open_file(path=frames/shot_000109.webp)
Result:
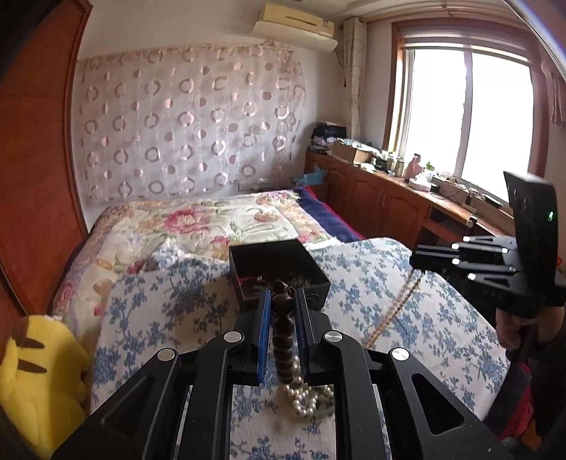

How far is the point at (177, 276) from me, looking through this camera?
36.0 cm

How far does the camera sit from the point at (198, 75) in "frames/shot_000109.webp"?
141.6 cm

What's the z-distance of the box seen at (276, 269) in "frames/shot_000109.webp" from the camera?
39.7 cm

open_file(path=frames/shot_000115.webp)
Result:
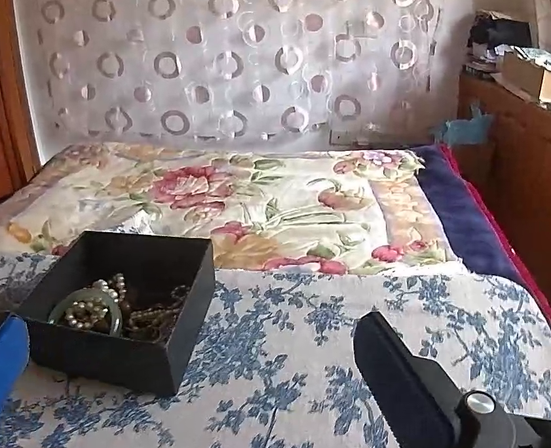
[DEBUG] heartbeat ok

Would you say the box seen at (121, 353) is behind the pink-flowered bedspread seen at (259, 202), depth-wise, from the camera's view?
no

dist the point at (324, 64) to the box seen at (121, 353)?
199.2 cm

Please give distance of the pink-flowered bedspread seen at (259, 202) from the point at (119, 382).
91.1 cm

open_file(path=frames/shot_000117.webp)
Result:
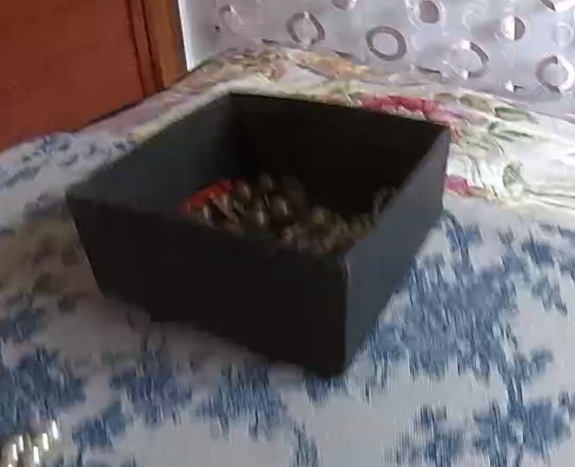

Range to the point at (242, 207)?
27.7 cm

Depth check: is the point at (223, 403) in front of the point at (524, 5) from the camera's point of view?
yes

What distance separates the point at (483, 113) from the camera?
116.9 cm

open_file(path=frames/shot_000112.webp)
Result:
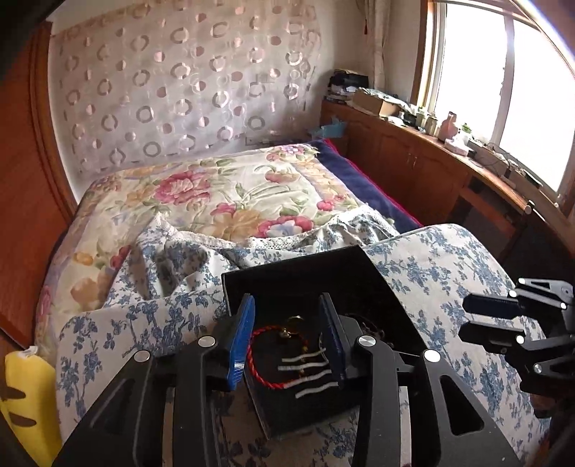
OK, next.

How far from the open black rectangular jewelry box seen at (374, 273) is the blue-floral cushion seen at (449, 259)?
19.8 cm

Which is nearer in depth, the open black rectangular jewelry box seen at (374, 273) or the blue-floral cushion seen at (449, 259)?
the open black rectangular jewelry box

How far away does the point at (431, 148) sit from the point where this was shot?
103.2 cm

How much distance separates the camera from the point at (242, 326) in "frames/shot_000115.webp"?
33.0 cm

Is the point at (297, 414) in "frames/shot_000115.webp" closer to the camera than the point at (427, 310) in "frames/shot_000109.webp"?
yes

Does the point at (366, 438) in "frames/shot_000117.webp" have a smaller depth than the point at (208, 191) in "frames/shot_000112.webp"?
yes

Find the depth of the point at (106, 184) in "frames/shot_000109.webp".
151.9 cm

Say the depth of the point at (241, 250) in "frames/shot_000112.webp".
56.4 cm

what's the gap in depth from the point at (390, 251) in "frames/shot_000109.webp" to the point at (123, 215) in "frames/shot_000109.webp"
53.8 cm

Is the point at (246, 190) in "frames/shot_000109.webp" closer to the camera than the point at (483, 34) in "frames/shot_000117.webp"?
no

